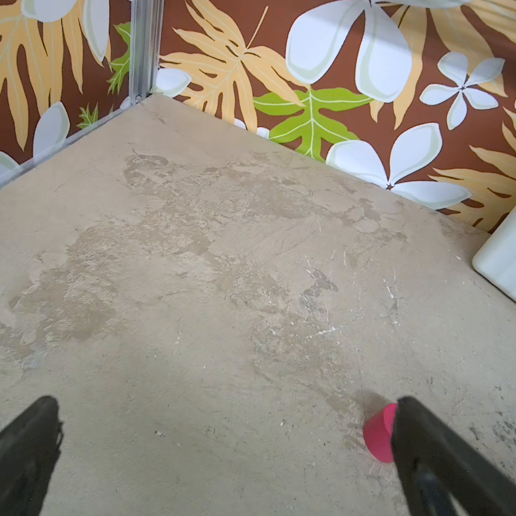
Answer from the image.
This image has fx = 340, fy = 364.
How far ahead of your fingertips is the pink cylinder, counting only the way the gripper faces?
about 9.8 centimeters
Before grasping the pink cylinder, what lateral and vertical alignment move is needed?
right 11.5 centimeters / down 15.4 centimeters
